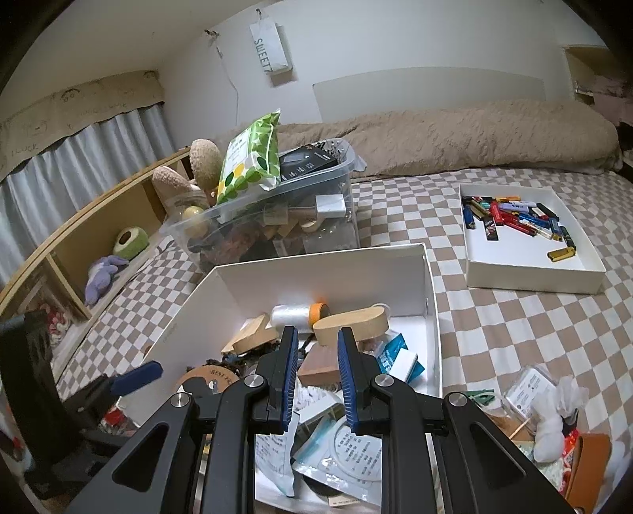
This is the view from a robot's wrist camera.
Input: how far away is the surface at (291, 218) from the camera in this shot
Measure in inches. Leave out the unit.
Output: 15.4
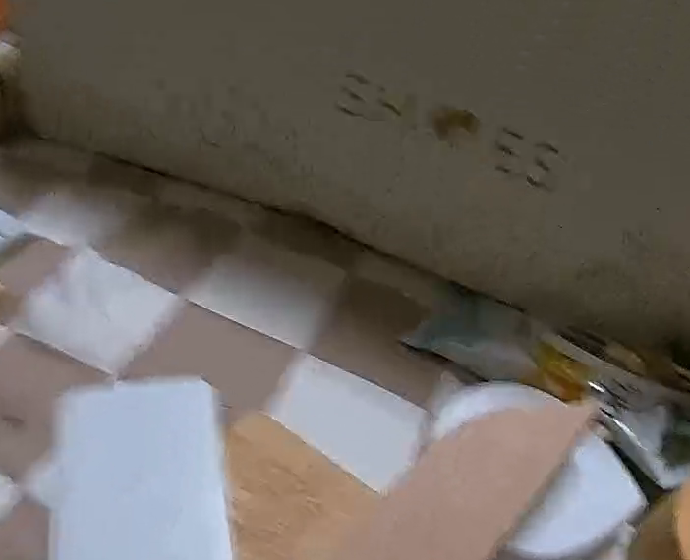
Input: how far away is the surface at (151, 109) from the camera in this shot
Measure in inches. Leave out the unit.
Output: 8.1
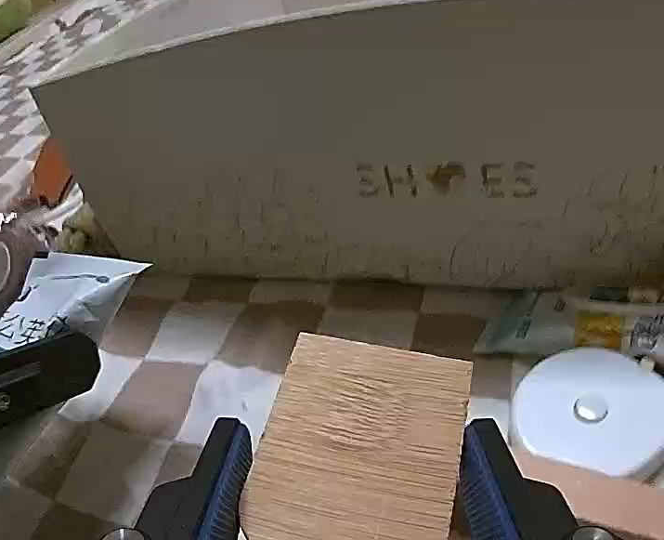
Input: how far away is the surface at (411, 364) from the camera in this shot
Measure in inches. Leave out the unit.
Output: 5.0
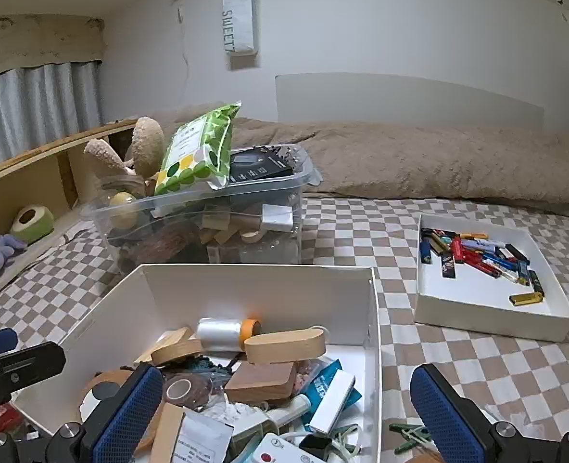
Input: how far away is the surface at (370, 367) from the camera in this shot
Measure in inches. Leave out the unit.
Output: 10.1
